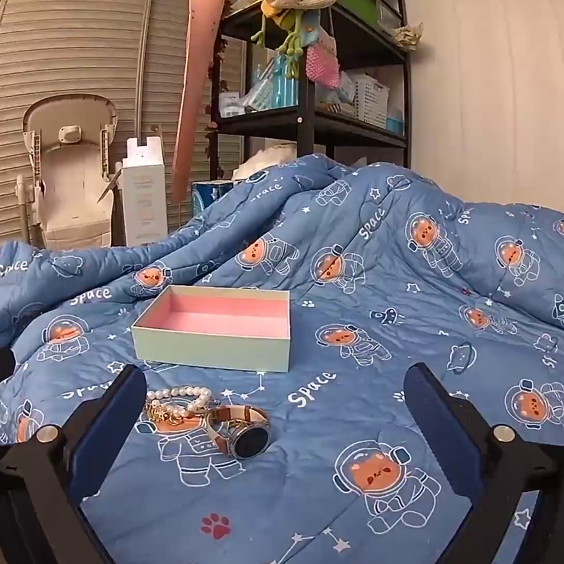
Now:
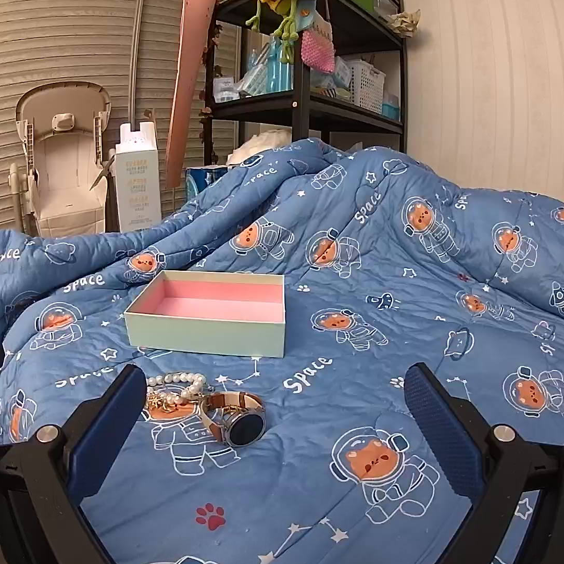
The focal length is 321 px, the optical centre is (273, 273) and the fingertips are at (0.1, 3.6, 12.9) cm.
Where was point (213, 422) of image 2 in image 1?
[218, 435]
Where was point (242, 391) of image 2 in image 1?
[247, 405]
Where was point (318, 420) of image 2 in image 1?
[322, 433]
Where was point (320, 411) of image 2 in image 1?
[324, 424]
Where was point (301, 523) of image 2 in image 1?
[304, 533]
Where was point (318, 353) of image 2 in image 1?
[323, 368]
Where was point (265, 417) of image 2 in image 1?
[270, 430]
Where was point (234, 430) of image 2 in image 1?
[240, 442]
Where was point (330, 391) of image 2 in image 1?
[334, 406]
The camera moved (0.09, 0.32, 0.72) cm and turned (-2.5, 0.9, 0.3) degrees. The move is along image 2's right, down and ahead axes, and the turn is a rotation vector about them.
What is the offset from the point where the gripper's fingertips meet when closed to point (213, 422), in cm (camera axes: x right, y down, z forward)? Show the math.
Match in image 1: (218, 435)
Lens distortion: too large to triangulate
Depth by eye ≈ 24.9 cm
Right of the camera ≈ -5.1 cm
Down from the camera ≈ 12.7 cm
From the fingertips = (right, down, depth) - fingertips = (-5.1, 12.7, 24.9) - (0.1, 3.6, 12.9) = (-5.2, 9.1, 12.0) cm
Between the fingers? no
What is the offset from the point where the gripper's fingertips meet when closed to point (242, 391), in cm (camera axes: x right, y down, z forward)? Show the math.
Match in image 1: (247, 405)
Lens distortion: small
With the camera's turn undone = (247, 405) rotated by (2.5, -0.9, -0.3) degrees = (243, 389)
Disparity in y = 389 - 391 = -2 px, too small to triangulate
Depth by eye ≈ 29.8 cm
Right of the camera ≈ -3.0 cm
Down from the camera ≈ 11.6 cm
From the fingertips = (right, down, depth) - fingertips = (-3.0, 11.6, 29.8) - (0.1, 3.6, 12.9) = (-3.1, 8.0, 16.9) cm
Between the fingers? no
